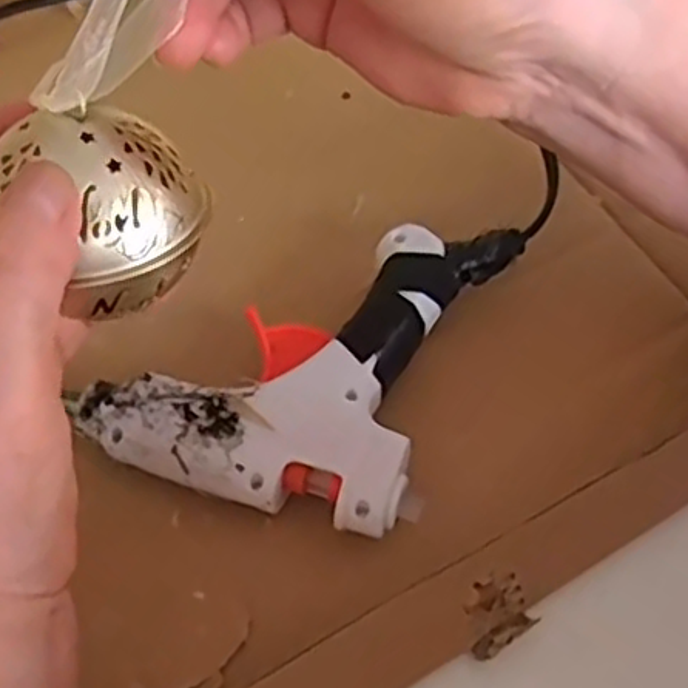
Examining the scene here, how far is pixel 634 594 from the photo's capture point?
0.30 metres

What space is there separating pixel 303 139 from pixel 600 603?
0.644 ft

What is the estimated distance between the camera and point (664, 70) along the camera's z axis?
0.741 feet

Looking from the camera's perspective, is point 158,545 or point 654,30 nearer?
point 654,30

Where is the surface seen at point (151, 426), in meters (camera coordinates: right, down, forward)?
(-0.059, 0.025, 0.280)

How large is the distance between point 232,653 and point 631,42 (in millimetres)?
196

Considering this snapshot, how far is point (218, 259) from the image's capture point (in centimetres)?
33.8

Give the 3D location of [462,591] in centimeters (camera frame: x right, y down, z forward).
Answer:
(3.4, 7.1, 26.5)

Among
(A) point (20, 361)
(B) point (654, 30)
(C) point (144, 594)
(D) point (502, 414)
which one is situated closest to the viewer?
(A) point (20, 361)

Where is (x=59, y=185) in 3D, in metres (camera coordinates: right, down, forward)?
(-0.063, -0.035, 0.205)

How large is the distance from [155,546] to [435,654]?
0.299ft

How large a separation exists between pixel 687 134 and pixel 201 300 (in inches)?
6.64

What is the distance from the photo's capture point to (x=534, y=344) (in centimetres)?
32.1

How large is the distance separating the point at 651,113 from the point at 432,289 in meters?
0.09

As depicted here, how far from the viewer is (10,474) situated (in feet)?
0.62

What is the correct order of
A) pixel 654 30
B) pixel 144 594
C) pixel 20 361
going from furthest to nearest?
pixel 144 594 > pixel 654 30 > pixel 20 361

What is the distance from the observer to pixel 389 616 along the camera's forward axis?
0.840 feet

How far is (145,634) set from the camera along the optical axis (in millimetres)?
271

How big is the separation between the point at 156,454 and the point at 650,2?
0.589ft

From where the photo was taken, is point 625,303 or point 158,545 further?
point 625,303

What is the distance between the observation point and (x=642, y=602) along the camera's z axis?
0.30m

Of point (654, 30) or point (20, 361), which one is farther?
point (654, 30)

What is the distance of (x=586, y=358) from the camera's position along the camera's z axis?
0.32 m
